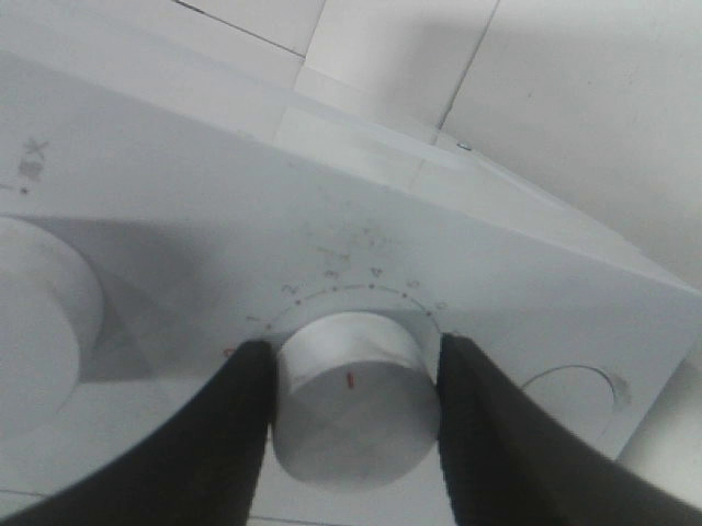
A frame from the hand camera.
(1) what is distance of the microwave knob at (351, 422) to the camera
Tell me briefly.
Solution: That's 0.113 metres.
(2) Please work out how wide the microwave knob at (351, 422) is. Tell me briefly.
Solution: Best guess: 0.033 metres.
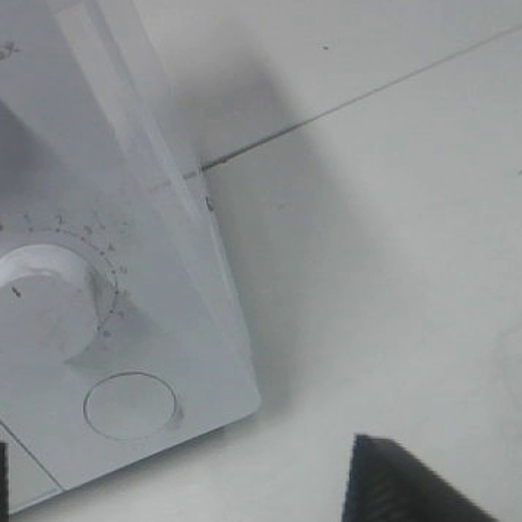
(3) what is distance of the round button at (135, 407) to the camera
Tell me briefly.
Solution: That's 0.283 metres.
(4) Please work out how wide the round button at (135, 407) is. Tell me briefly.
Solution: Best guess: 0.037 metres.
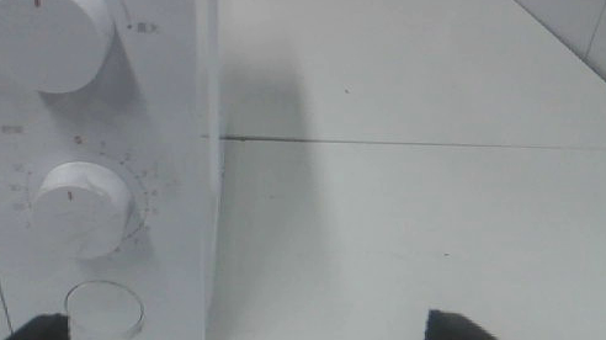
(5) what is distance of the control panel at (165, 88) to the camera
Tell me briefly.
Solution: That's 0.225 metres.
